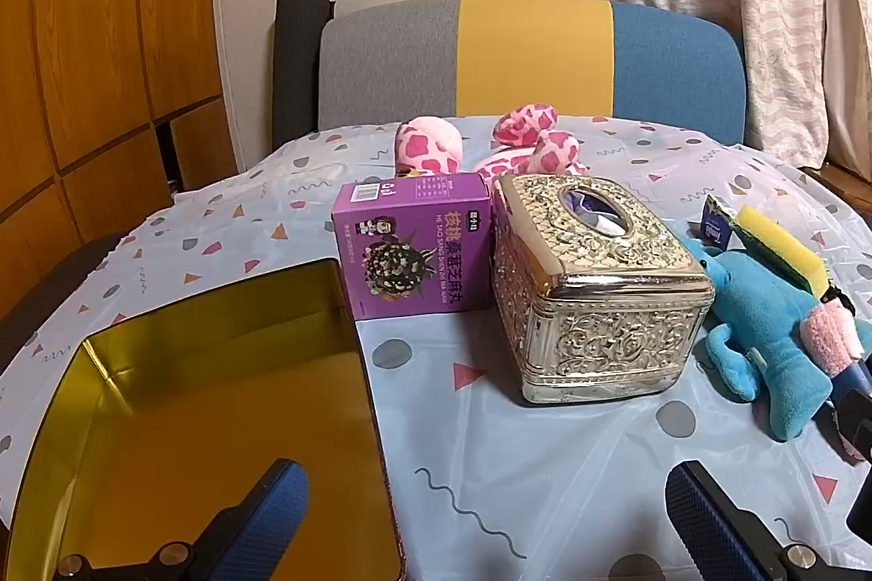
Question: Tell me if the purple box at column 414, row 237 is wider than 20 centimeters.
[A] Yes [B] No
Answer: B

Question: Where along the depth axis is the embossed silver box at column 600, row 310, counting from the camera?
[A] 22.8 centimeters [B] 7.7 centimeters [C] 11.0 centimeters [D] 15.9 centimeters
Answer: A

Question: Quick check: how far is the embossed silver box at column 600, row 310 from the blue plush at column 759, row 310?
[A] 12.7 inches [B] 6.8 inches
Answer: B

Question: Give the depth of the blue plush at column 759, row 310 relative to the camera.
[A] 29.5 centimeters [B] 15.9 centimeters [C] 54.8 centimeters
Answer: A

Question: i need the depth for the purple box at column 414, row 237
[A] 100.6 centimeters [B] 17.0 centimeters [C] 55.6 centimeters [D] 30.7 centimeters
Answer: D

